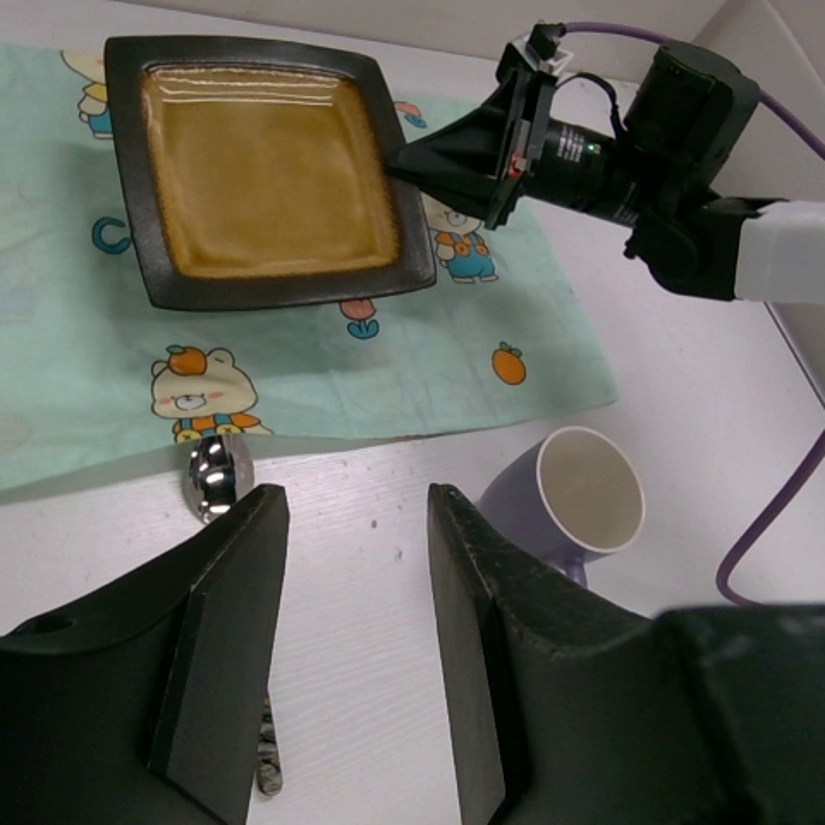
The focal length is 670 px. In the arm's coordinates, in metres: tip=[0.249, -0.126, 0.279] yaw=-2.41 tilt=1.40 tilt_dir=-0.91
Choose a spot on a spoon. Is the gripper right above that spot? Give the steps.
Spoon: pixel (219, 473)
Going straight down, the gripper lands at: (184, 670)
Gap right in the image ~ 0.003 m
Gap up in the image ~ 0.110 m
Image right, in the arm's axes = (cos(yaw), sin(yaw)) = (cos(-2.41), sin(-2.41)) = (-0.744, -0.668)
Image up, in the arm's axes = (-sin(yaw), cos(yaw)) = (0.668, -0.744)
Move = gap right * image right + gap up * image up = 0.003 * (-0.744, -0.668) + 0.110 * (0.668, -0.744) = (0.071, -0.084) m
Target = tip + move = (0.249, -0.126) + (0.071, -0.084) = (0.320, -0.210) m
Distance to move = sqrt(0.071**2 + (-0.084)**2) = 0.110 m
Lined up (within 0.02 m)? 0.110 >= 0.02, so no
